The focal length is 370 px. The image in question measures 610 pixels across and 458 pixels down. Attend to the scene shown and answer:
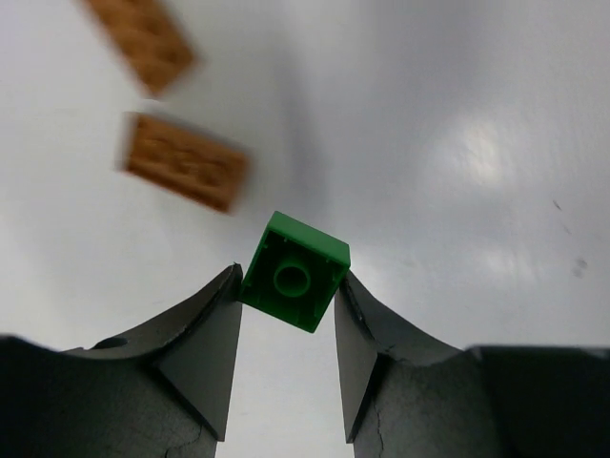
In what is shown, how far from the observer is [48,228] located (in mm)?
238

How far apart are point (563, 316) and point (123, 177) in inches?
10.33

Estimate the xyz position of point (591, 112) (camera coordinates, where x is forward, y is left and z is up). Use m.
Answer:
(0.174, -0.136, 0.056)

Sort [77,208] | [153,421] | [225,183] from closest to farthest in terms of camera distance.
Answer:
[153,421] < [225,183] < [77,208]

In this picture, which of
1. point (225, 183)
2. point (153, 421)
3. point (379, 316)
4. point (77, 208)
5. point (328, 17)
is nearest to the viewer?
point (153, 421)

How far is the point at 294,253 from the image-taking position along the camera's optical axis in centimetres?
13.4

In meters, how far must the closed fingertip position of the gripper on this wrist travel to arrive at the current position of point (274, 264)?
0.015

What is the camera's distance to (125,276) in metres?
0.239

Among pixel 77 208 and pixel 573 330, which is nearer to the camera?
pixel 573 330

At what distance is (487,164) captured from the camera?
0.188 metres

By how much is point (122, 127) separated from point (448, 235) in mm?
192

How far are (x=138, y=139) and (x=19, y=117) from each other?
0.087 metres

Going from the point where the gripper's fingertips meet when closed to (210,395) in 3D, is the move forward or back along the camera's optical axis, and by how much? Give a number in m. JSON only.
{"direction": "back", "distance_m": 0.056}

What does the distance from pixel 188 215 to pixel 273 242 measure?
105mm

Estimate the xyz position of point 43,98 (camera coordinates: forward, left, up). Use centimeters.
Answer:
(21.3, 15.1, 7.7)

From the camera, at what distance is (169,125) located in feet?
0.651

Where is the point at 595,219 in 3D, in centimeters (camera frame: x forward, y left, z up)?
(18.7, -14.8, 0.6)

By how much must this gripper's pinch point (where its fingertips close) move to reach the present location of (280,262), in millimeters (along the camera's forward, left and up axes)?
(-18, 2, 7)

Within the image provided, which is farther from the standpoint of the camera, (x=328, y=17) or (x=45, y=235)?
(x=45, y=235)

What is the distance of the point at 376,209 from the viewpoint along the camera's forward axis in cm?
20.2

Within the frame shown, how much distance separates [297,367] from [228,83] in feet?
0.571

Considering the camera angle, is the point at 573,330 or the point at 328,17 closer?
the point at 328,17

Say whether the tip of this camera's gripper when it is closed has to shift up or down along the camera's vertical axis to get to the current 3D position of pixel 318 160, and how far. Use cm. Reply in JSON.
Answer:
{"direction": "up", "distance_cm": 5.5}

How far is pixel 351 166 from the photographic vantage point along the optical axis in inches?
7.80

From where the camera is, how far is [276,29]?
0.606 feet

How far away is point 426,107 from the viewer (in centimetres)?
18.5

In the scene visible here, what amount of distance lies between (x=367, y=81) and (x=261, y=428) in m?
0.231
